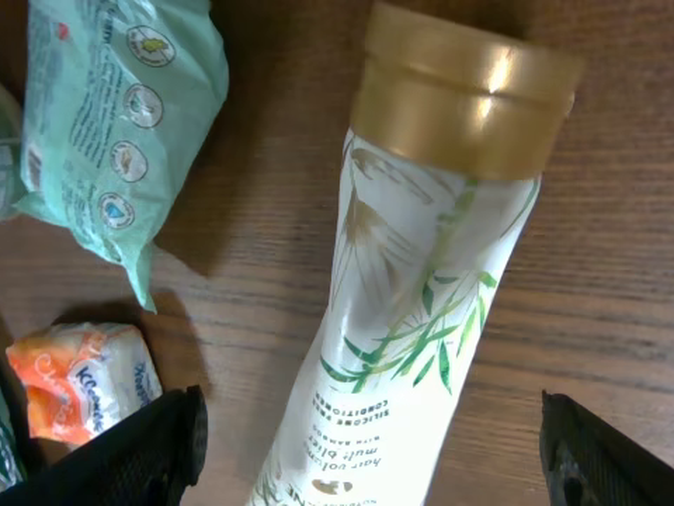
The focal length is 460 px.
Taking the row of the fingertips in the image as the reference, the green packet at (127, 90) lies above it.
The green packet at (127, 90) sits 12 cm from the gripper's fingertips.
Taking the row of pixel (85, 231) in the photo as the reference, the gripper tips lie below it.
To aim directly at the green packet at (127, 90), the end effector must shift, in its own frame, up.
